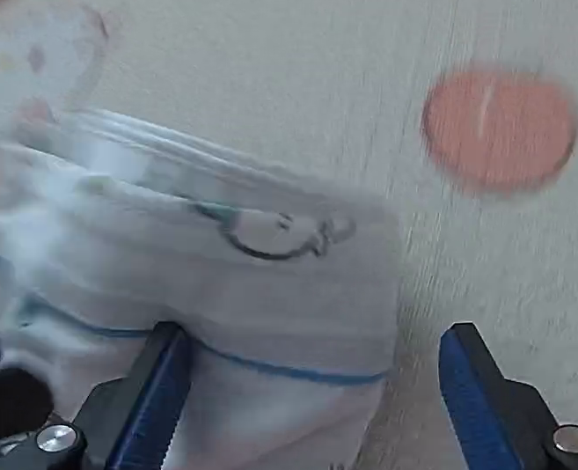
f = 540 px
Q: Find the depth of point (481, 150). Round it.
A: 17 cm.
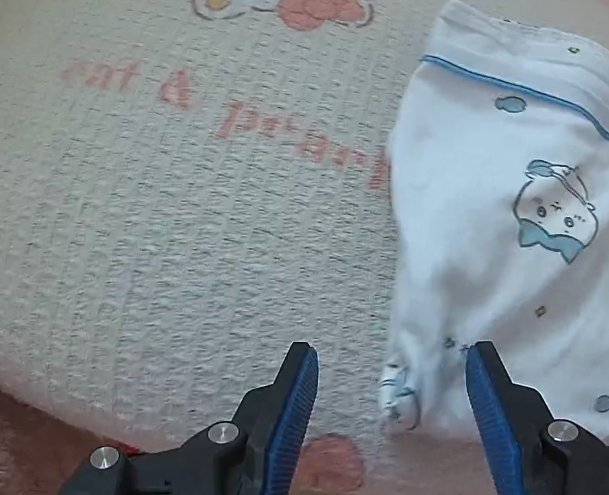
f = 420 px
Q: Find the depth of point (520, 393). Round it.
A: 8 cm.
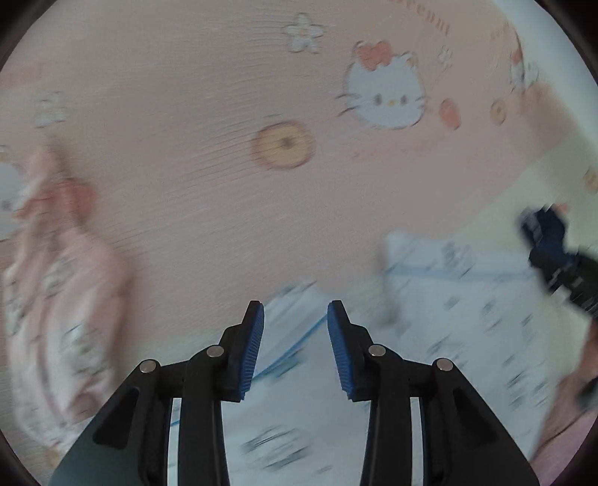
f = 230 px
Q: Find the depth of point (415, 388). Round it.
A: 6 cm.
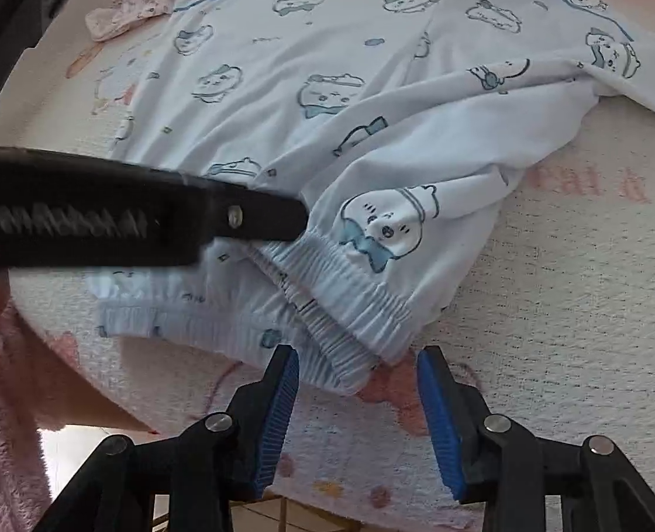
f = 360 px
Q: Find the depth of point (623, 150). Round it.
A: 13 cm.
